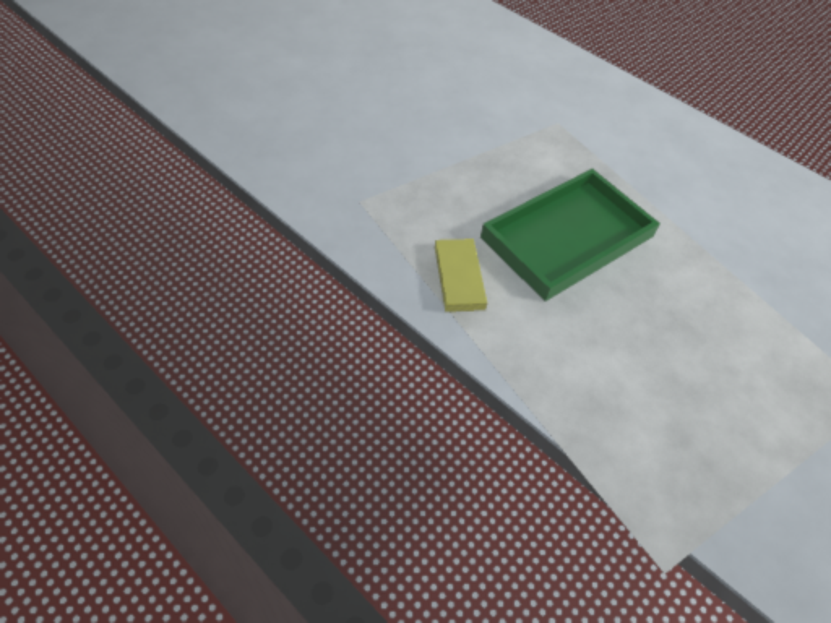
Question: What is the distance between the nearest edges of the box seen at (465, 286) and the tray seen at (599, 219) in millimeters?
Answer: 17

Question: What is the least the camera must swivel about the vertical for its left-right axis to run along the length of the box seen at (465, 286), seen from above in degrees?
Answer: 84

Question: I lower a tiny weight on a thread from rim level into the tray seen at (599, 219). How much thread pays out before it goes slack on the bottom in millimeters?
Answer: 17

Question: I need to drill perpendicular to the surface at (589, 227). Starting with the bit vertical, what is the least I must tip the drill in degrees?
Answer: 0

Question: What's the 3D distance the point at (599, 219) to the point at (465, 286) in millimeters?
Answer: 214

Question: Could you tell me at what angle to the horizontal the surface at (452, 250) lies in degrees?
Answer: 0

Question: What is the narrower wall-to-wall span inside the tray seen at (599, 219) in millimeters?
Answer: 103

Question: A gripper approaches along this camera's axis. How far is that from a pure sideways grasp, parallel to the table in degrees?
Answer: 53

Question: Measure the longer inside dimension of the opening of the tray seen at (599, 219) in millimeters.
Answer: 171

